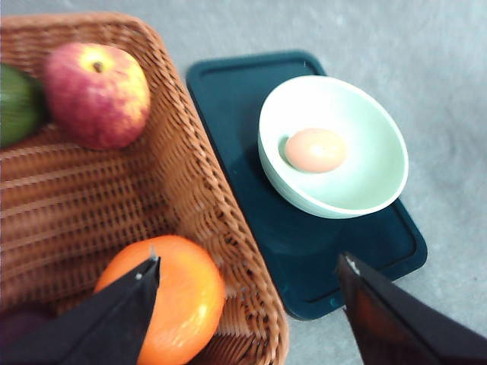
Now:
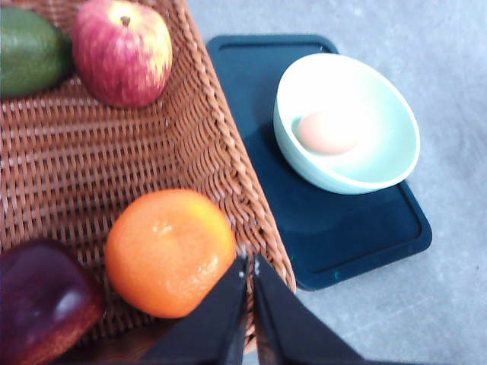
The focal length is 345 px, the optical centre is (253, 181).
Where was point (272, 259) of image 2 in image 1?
[262, 302]
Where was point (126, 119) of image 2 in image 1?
[108, 160]
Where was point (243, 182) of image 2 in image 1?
[228, 222]
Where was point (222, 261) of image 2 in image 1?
[210, 312]
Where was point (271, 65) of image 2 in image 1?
[254, 86]
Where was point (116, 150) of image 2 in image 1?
[100, 193]
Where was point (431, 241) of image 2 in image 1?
[426, 256]
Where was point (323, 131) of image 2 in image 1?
[310, 153]
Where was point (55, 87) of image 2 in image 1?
[33, 134]
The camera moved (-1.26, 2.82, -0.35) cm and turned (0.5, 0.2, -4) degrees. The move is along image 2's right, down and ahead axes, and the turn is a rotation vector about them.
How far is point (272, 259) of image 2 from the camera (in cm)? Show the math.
Same point in image 1: (262, 302)
Lens distortion: small
Corrected for the turn = (262, 302) rotated by (-0.5, -0.2, 4) degrees = (252, 306)
Disparity in y = 306 - 259 = 47 px
Pixels from centre = 306 - 181 = 125 px
Depth = (focal length * move down - pixels from centre * move ahead) / disparity = (345 * 2.82 - 125 * (-0.35)) / 47 = (972.9 - (-43.75)) / 47 = 1016.65 / 47 = 21.6 cm
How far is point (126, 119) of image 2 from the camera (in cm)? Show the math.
Same point in image 1: (108, 160)
Lens distortion: small
Corrected for the turn = (108, 160) rotated by (-0.5, -0.2, 4) degrees = (108, 153)
Disparity in y = 153 - 119 = 34 px
Pixels from centre = 153 - 181 = -28 px
Depth = (focal length * move down - pixels from centre * move ahead) / disparity = (345 * 2.82 - (-28) * (-0.35)) / 34 = (972.9 - 9.8) / 34 = 963.1 / 34 = 28.3 cm
